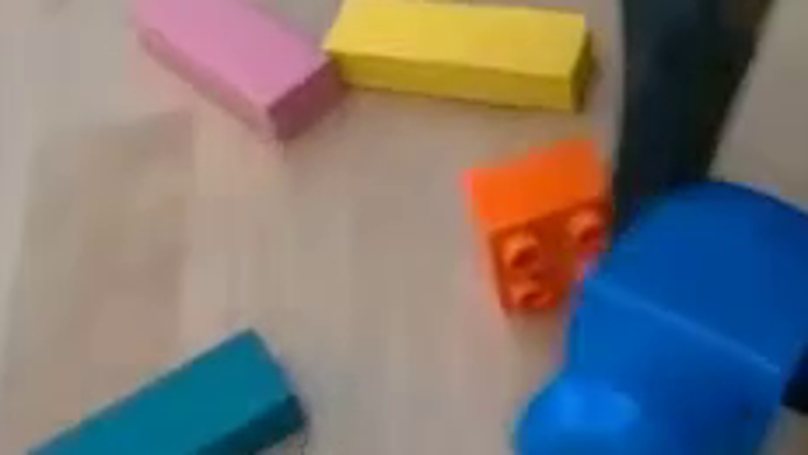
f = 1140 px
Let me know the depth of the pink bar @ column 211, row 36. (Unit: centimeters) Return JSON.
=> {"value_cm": 32.5}
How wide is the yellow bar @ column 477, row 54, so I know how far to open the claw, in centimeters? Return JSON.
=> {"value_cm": 2.6}
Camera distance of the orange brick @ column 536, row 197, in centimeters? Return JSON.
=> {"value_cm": 25.5}
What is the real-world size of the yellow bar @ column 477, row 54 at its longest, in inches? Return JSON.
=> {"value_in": 2.9}
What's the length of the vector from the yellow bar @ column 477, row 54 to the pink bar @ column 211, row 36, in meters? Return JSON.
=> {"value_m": 0.079}
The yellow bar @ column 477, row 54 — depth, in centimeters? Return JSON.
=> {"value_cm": 30.6}
